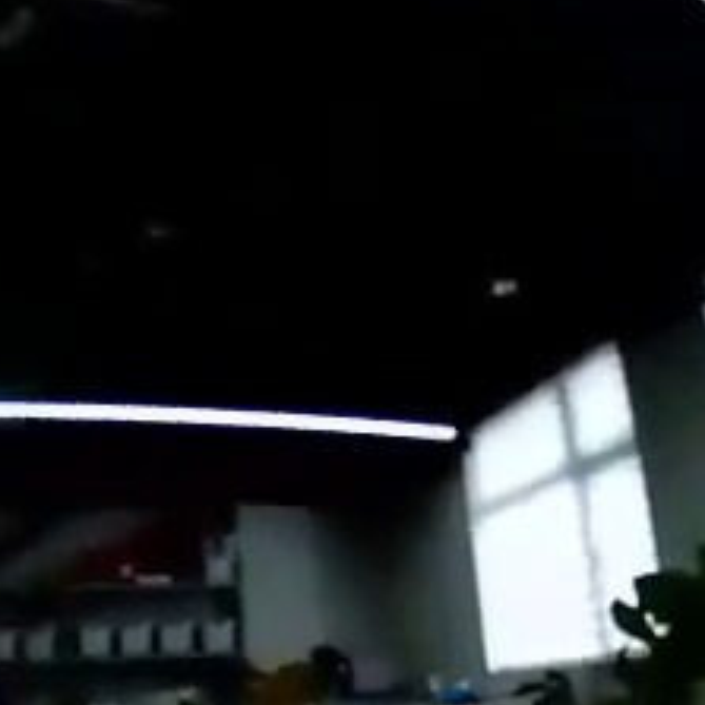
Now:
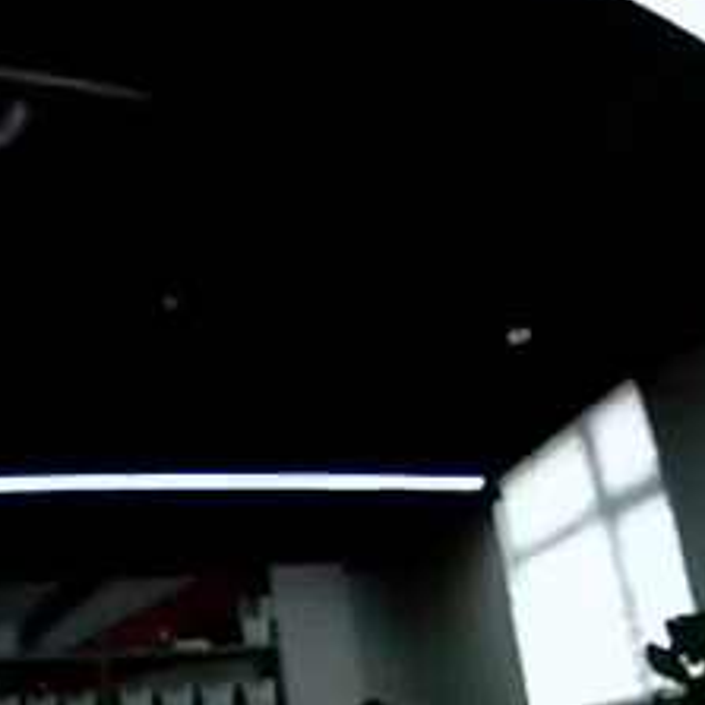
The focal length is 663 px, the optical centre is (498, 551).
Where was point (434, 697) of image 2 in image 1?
[391, 644]
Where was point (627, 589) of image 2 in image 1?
[592, 550]
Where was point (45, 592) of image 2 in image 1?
[9, 523]
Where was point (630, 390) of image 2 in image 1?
[610, 352]
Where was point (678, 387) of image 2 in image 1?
[658, 353]
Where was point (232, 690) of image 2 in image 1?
[191, 629]
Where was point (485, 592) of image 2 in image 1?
[449, 543]
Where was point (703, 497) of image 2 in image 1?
[675, 464]
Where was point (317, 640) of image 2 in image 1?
[279, 581]
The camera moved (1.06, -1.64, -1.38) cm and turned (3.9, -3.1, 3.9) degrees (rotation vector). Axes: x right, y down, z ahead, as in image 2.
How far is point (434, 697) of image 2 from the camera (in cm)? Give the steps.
Match in image 1: (391, 644)
Lens distortion: small
Without the rotation = (391, 644) rotated by (-3.9, 3.1, -3.9) degrees = (435, 696)
Shift in x = 435 - 434 = 1 px, too small to triangulate
Depth by eye ≈ 548.4 cm
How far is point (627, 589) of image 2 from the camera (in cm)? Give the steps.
Match in image 1: (592, 550)
Lens distortion: small
Without the rotation = (592, 550) rotated by (-3.9, 3.1, -3.9) degrees = (630, 588)
Shift in x = 630 - 627 = 3 px, too small to triangulate
Depth by eye ≈ 387.6 cm
